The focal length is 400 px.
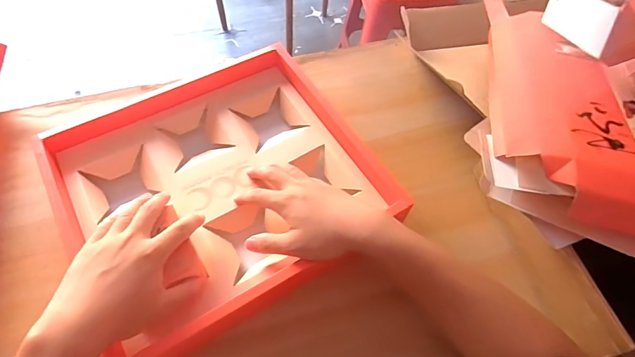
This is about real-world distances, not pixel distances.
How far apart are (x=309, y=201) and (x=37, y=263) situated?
347 mm

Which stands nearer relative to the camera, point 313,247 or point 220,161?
point 313,247

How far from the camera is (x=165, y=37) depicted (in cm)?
199.1

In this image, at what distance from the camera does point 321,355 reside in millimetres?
443

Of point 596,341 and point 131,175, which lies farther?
point 131,175

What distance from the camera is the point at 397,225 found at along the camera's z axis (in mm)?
422

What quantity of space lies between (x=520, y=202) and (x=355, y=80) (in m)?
0.333

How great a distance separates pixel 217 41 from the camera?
6.266ft

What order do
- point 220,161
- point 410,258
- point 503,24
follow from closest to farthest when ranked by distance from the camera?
point 410,258
point 220,161
point 503,24

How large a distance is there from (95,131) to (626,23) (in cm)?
64.5

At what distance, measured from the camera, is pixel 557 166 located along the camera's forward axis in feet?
1.344

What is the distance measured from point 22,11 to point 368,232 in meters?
2.690

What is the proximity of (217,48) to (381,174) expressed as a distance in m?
1.617

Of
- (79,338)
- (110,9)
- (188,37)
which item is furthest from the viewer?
(110,9)

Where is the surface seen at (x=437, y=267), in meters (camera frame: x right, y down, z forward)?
(0.118, 0.088, 0.403)

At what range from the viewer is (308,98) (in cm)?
57.1

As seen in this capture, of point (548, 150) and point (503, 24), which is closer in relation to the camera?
point (548, 150)

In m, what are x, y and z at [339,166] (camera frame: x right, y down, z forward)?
(0.029, -0.017, 0.542)

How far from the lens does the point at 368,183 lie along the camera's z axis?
1.705ft

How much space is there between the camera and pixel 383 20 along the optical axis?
1.373m

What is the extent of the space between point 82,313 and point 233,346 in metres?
0.155

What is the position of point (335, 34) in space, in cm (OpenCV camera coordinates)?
(9.3, -75.1, 206.3)

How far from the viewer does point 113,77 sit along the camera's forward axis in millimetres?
1833
